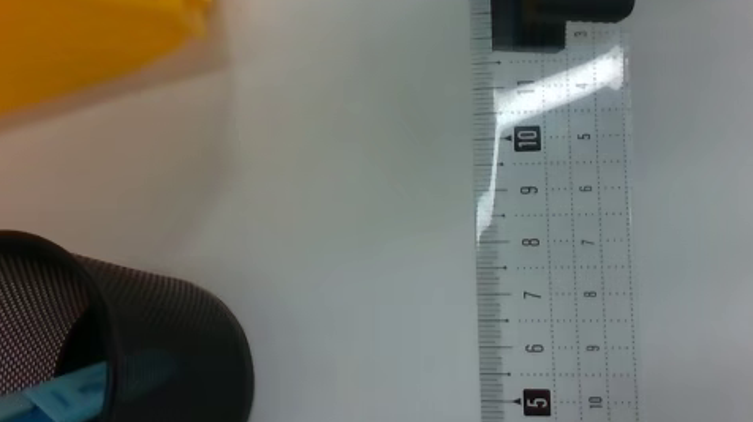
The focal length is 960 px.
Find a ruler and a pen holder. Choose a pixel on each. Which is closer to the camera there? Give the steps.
Ruler: at (552, 135), depth: about 23.6 cm
Pen holder: at (3, 312), depth: about 31.6 cm
Depths: 23.6 < 31.6
Closer to the camera: ruler
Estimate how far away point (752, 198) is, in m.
0.312
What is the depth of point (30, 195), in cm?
39.6
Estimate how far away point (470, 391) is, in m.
0.325
